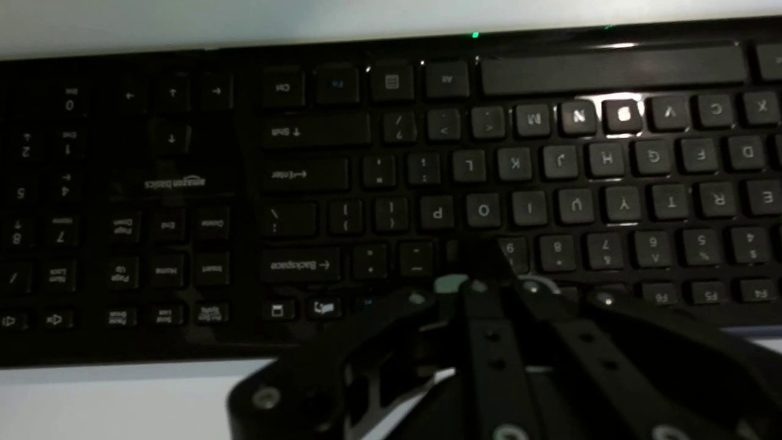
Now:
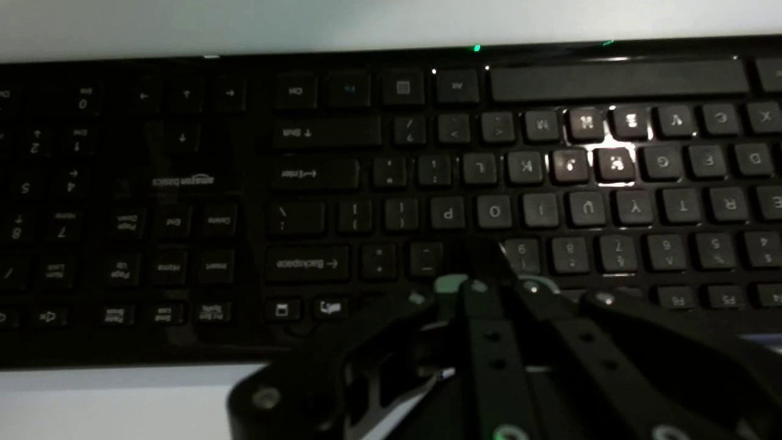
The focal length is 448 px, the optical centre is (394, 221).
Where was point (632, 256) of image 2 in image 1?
[619, 253]
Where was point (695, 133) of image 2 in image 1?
[689, 126]
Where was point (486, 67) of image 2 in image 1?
[476, 58]
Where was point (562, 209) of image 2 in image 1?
[551, 206]
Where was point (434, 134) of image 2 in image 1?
[423, 131]
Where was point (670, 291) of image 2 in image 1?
[654, 288]
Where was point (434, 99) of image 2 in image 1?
[423, 93]
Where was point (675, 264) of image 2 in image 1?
[661, 261]
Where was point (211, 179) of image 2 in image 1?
[203, 181]
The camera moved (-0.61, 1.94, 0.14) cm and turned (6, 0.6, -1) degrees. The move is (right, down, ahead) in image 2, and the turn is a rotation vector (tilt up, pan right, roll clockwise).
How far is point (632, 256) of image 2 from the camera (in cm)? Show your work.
Match in image 1: (619, 253)
Lens distortion: small
Corrected for the turn = (619, 253) rotated by (-6, -0.6, 1) degrees = (615, 304)
Parallax in y = 304 - 256 = 48 px
Pixels from centre = 304 - 221 = 83 px
Depth = (focal length · move down - pixels from centre · move ahead) / parallax = (448 · 1.94 - 83 · 0.14) / 48 = (869.12 - 11.62) / 48 = 857.5 / 48 = 17.9 cm
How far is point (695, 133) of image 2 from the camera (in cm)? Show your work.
Match in image 1: (689, 126)
Lens distortion: small
Corrected for the turn = (689, 126) rotated by (-6, -0.6, 1) degrees = (679, 180)
Parallax in y = 180 - 133 = 47 px
Pixels from centre = 180 - 221 = -41 px
Depth = (focal length · move down - pixels from centre · move ahead) / parallax = (448 · 1.94 - (-41) · 0.14) / 47 = (869.12 - (-5.74)) / 47 = 874.86 / 47 = 18.6 cm
